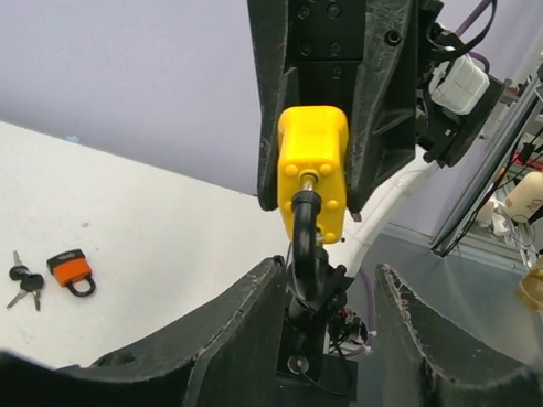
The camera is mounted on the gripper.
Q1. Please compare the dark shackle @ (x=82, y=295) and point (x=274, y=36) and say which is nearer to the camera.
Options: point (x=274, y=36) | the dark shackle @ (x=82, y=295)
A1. point (x=274, y=36)

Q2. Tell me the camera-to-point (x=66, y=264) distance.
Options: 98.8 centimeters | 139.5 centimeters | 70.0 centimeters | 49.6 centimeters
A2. 70.0 centimeters

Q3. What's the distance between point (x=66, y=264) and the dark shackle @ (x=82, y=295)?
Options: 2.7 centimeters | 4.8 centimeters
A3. 4.8 centimeters

